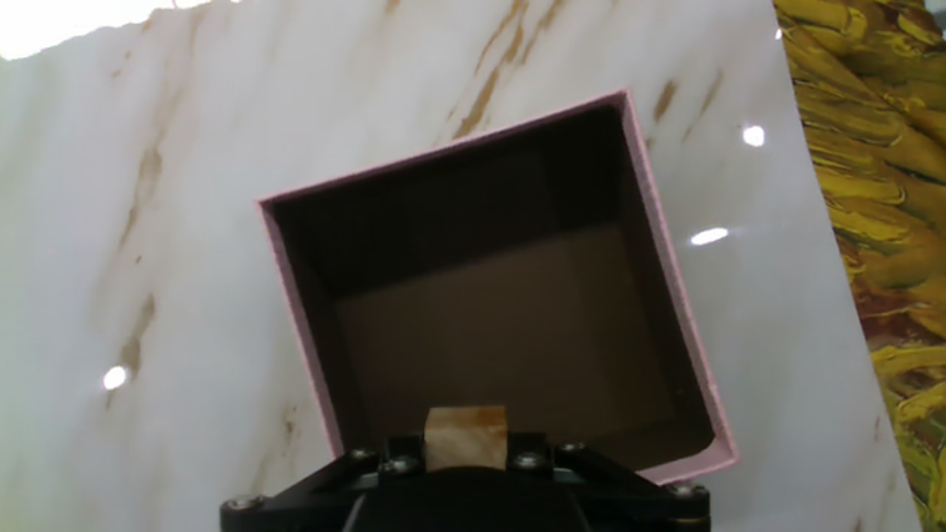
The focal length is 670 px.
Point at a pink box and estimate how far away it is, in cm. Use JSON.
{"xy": [478, 260], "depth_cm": 31.5}
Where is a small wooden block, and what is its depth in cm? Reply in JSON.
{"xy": [464, 430], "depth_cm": 14.6}
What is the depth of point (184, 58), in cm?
31.6
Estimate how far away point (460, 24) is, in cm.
31.7
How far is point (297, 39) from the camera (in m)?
0.317
